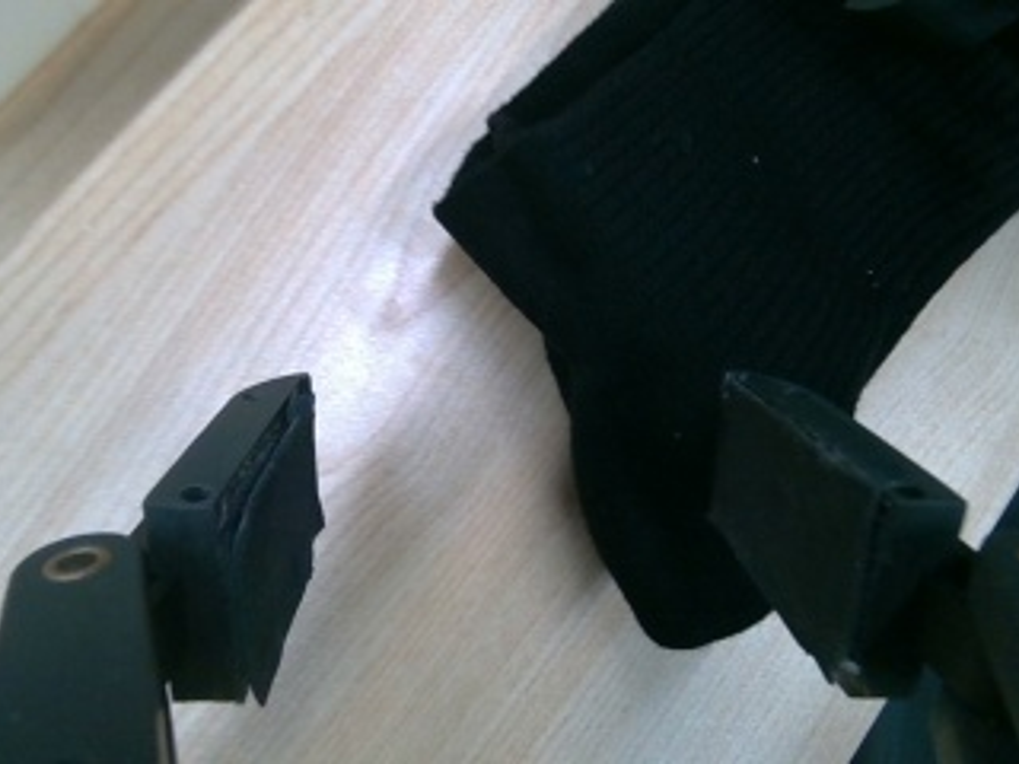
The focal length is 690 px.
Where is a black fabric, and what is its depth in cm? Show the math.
Position in the image: (724, 198)
Edges: (542, 77), (897, 336)
Apparent size = √((897 − 542)² + (336 − 77)²) = 439 px
Physical size ≈ 8.3 cm
Depth = focal length × physical size / apparent size = 690 × 8.3 / 439 = 13.0 cm
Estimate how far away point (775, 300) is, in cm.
11.6
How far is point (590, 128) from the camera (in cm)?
11.7
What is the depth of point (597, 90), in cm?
12.3
